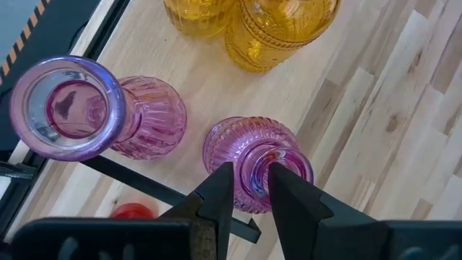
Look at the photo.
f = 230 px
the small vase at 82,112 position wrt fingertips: left: 6.3 centimetres, up: 3.4 centimetres, back: 1.8 centimetres
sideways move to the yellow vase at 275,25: right: 1.5 centimetres
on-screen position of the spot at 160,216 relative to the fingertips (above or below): below
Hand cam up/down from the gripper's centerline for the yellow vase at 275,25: up
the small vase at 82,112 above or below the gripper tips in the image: above
